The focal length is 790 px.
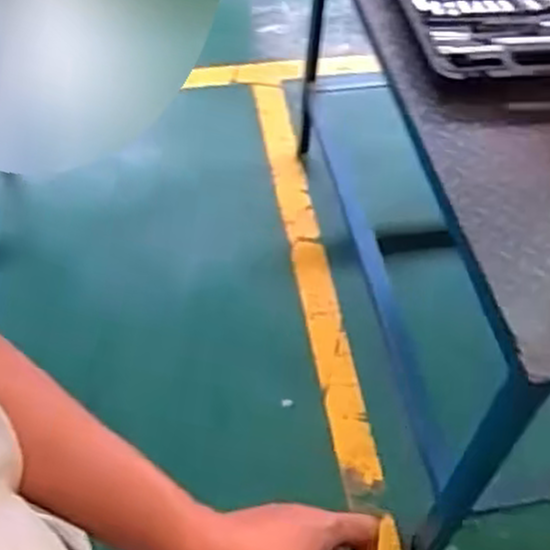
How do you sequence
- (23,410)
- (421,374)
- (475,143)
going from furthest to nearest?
1. (421,374)
2. (475,143)
3. (23,410)

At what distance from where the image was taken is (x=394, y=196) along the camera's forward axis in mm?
1975

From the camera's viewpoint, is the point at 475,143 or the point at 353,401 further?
the point at 353,401

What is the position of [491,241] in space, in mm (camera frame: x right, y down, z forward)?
(285, -46, 1051)

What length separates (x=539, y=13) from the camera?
1.29 meters

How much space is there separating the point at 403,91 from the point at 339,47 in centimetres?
101.4

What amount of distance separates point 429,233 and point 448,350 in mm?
347

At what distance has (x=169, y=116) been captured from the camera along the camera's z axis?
6.765 ft

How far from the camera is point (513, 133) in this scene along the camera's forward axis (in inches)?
45.81

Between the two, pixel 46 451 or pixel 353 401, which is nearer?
pixel 46 451

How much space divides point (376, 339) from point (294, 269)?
277 mm

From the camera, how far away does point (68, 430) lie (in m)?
0.47

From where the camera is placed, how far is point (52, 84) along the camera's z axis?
2014 millimetres

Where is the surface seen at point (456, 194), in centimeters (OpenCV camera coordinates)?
(25.2, -11.3, 110.4)

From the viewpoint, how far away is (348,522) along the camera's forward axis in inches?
20.88

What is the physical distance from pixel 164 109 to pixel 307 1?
60.3 centimetres

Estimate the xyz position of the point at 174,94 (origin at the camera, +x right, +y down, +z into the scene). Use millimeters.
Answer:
(-269, -483, 2074)

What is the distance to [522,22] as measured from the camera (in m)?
1.28

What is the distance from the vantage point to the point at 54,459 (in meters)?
0.47

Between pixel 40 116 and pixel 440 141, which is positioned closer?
pixel 440 141

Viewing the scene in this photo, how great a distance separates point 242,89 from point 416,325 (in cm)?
86.8

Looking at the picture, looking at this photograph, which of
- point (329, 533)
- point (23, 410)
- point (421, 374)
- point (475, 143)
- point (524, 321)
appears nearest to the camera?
point (23, 410)

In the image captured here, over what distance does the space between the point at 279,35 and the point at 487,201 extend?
1420 mm
